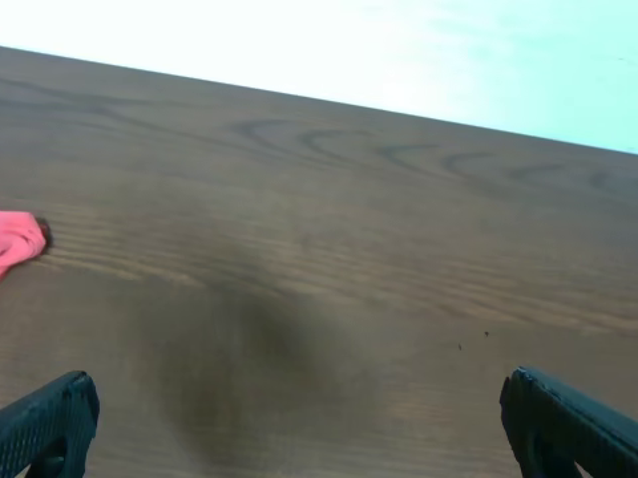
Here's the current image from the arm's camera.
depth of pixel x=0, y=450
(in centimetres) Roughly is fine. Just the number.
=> 6
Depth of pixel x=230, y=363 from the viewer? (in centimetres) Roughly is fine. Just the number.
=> 38
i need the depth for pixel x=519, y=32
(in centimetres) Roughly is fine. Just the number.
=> 57
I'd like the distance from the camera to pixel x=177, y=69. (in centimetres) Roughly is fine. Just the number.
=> 61
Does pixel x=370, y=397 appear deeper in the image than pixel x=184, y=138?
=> No.
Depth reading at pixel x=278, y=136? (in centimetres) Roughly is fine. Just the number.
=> 58
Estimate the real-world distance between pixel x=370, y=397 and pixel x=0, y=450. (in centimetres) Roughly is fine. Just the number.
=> 35
